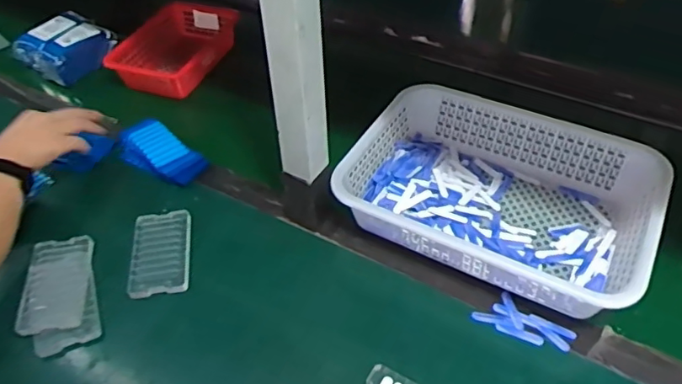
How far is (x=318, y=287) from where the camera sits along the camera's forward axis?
68.0cm

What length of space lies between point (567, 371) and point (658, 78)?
78.43 inches

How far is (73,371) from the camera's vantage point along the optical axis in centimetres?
59.3

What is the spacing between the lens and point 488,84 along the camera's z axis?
106.3 centimetres

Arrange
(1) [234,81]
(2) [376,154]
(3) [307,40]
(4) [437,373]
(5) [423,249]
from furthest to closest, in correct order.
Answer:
(1) [234,81], (2) [376,154], (5) [423,249], (4) [437,373], (3) [307,40]

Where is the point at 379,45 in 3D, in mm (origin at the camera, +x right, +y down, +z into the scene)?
(70, -268, 1010)

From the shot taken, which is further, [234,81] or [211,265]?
[234,81]

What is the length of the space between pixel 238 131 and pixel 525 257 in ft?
2.001

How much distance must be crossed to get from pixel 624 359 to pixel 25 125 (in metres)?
0.768

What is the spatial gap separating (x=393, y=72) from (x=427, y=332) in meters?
0.522

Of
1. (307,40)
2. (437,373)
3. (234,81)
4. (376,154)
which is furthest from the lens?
(234,81)

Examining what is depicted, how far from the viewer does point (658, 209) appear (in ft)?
2.049

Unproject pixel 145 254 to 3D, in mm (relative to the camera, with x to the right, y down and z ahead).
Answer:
(-242, 78, 684)

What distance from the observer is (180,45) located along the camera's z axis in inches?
40.28

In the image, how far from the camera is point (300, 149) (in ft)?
1.994

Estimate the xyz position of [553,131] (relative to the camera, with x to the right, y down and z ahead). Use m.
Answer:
(0.286, -0.081, 0.745)

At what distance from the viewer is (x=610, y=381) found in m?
0.564

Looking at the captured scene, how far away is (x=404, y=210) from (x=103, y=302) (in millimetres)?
379

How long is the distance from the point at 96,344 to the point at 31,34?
0.603m

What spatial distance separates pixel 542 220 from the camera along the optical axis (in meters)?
0.721

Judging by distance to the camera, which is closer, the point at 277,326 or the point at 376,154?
the point at 277,326

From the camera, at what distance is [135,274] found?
0.661 metres

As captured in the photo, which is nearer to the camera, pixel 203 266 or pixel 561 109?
pixel 203 266
